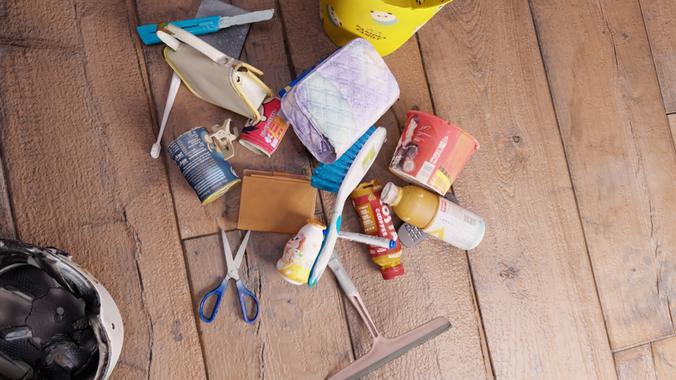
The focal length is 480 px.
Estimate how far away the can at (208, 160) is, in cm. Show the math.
Opposite edges: (182, 134), (223, 195)
Actual size across the view ~ 12.2 cm
Size in the image = sqrt((223 - 182)**2 + (195 - 134)**2) = 73 px
Distance from the camera = focal length * actual size / size in the image = 480 * 12.2 / 73 = 80.2 cm
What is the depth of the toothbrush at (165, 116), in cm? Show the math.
Opposite edges: (177, 74), (153, 158)
Actual size across the view ~ 14.9 cm
Size in the image = sqrt((177 - 153)**2 + (158 - 74)**2) = 87 px
Distance from the camera = focal length * actual size / size in the image = 480 * 14.9 / 87 = 82.2 cm
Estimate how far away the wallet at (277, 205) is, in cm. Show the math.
Opposite edges: (240, 201), (315, 201)
Actual size across the view ~ 13.2 cm
Size in the image = 315 - 240 = 75 px
Distance from the camera = focal length * actual size / size in the image = 480 * 13.2 / 75 = 84.5 cm
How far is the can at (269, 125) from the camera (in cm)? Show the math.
Opposite edges: (280, 99), (251, 151)
Actual size across the view ~ 10.1 cm
Size in the image = sqrt((280 - 251)**2 + (151 - 99)**2) = 60 px
Distance from the camera = focal length * actual size / size in the image = 480 * 10.1 / 60 = 80.8 cm
